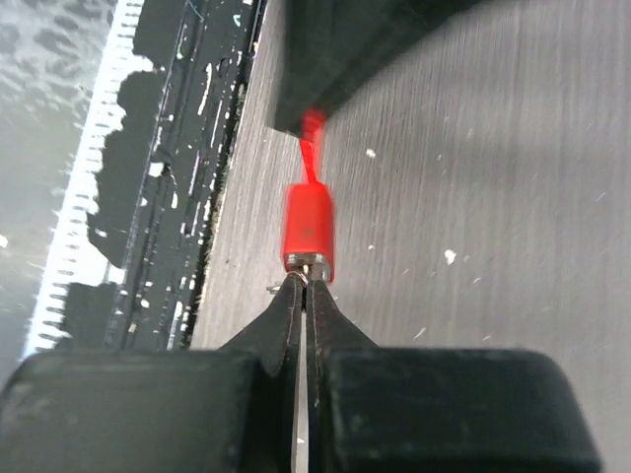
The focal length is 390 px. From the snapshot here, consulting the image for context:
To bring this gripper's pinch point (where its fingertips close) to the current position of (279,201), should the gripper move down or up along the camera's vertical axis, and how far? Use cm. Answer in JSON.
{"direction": "up", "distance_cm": 5.1}

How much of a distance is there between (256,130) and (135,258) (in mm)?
149

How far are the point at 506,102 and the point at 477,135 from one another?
39 millimetres

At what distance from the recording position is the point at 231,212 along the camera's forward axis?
1.063 ft

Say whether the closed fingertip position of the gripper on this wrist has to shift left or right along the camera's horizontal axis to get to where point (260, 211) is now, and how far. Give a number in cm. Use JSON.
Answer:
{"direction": "left", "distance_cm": 3.9}

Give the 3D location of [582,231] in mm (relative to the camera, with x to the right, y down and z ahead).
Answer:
(217, -8, 306)

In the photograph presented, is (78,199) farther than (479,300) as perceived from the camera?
Yes

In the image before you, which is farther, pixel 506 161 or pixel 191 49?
pixel 191 49

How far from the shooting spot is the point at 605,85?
324 millimetres

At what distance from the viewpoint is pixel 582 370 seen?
29.0 centimetres

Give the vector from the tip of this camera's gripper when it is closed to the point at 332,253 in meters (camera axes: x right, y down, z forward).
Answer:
(0.011, -0.013, 0.000)

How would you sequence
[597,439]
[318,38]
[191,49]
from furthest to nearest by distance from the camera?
[191,49] > [597,439] > [318,38]

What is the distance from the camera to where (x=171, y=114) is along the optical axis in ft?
1.113

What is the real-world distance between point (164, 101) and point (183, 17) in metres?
0.084

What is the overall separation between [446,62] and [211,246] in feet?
0.843

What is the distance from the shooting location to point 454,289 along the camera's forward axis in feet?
0.999

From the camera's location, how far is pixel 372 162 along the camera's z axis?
0.324m

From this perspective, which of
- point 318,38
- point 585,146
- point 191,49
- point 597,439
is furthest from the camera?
point 191,49

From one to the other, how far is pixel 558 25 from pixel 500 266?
0.221 meters

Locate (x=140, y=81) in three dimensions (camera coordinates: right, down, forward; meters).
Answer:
(-0.152, -0.143, 0.345)

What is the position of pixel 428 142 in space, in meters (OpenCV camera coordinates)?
(0.099, -0.083, 0.324)

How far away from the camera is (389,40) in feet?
0.464

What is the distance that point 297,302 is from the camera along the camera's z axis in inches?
4.62

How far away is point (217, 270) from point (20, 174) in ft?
0.649

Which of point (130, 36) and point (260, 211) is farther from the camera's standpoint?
point (130, 36)

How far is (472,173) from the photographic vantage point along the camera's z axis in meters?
0.318

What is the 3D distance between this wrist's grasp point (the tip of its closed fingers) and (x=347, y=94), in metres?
0.080
